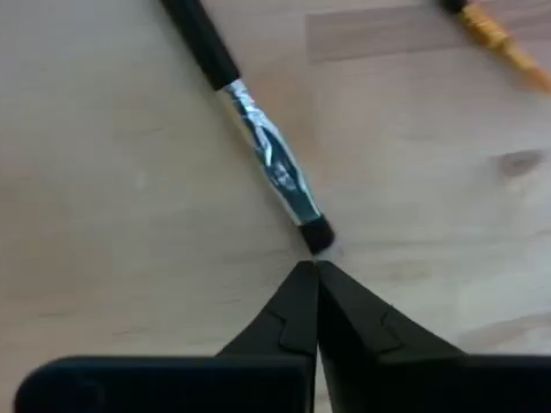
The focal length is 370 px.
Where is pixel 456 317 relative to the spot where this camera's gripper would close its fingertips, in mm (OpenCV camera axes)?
(52, 19, 21)

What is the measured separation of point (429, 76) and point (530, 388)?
8.7 cm

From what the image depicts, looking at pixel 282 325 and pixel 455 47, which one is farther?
pixel 455 47

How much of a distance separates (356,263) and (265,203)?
0.035m

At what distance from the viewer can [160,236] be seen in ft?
0.324

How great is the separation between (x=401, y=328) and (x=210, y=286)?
58mm

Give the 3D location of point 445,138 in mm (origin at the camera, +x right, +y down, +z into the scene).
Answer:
(50, -20, 108)

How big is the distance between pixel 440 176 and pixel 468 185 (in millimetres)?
11

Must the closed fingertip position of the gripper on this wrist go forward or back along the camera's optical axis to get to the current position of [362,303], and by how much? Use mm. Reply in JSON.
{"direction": "back", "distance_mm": 32}

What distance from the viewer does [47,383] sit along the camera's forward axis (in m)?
0.035

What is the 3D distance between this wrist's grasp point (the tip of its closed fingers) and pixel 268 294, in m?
0.015

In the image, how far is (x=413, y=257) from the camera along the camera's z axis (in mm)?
118

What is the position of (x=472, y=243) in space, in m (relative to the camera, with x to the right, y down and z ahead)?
(0.065, 0.012, 0.122)

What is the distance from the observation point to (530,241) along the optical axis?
127mm

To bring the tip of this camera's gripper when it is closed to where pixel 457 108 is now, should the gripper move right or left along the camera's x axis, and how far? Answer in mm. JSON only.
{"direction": "right", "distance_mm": 41}

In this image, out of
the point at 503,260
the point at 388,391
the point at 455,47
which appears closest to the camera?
the point at 388,391

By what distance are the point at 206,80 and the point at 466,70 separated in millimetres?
72

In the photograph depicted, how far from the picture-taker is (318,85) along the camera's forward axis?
9.6cm

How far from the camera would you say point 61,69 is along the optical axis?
83mm

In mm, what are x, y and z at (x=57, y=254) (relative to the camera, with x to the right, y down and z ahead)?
(-55, 12, 94)

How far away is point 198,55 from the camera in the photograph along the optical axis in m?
0.085

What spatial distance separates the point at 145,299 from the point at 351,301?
0.058 meters

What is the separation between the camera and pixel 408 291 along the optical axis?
122 millimetres

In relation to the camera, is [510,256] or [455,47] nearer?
[455,47]

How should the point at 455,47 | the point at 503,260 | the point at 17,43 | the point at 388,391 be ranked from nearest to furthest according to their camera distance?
1. the point at 388,391
2. the point at 17,43
3. the point at 455,47
4. the point at 503,260

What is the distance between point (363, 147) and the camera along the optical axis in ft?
0.339

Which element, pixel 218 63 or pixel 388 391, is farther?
pixel 218 63
